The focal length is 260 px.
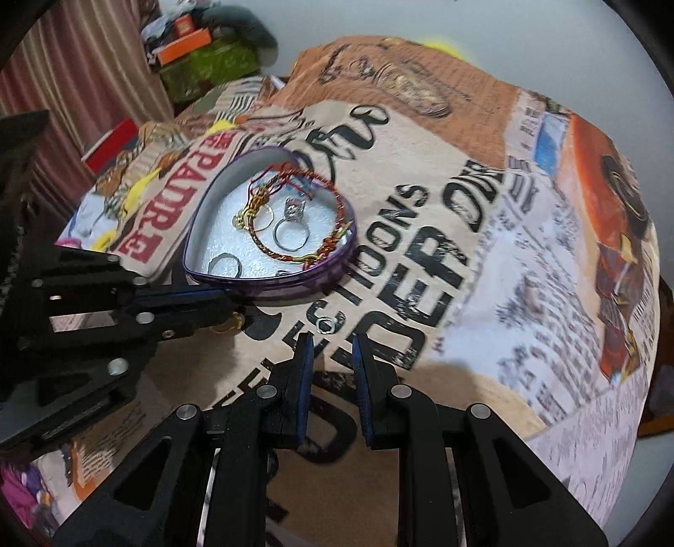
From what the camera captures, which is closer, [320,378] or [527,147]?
[320,378]

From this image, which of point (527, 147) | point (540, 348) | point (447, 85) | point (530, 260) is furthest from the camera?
point (447, 85)

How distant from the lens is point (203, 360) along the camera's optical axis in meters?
0.137

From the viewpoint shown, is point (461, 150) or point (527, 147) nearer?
point (461, 150)

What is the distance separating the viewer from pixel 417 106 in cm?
29.0

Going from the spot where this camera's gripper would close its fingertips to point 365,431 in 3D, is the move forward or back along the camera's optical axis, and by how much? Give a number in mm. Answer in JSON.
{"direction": "back", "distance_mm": 56}

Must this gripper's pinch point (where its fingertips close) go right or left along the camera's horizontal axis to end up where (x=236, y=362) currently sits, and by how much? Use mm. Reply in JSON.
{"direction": "left", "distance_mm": 54}

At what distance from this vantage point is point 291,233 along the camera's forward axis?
15.0cm

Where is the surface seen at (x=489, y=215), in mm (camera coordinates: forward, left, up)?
(171, -125, 49)

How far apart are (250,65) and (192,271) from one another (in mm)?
1655

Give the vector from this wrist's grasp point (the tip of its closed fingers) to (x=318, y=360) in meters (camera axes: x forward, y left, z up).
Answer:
(0.006, 0.006, -0.008)

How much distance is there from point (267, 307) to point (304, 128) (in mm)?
225

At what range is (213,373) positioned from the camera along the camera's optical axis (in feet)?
0.438

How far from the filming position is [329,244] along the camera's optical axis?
0.140 meters

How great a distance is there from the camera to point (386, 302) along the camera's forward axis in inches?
6.13

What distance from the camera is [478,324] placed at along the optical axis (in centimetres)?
13.2

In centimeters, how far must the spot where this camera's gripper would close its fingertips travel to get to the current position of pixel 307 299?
4.0

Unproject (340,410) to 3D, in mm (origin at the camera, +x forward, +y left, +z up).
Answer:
(103, -5, -58)

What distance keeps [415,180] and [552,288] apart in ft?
0.433

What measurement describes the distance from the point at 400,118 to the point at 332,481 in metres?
0.299

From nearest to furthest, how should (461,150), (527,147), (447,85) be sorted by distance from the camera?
(461,150), (527,147), (447,85)

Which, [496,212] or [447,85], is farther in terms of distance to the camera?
[447,85]

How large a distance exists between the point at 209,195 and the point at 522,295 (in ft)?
0.715

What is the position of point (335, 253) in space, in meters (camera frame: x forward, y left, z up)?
(0.139, -0.004, 0.013)

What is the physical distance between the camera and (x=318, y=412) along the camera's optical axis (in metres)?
0.103

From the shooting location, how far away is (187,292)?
11.5 cm

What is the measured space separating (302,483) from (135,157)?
3.018ft
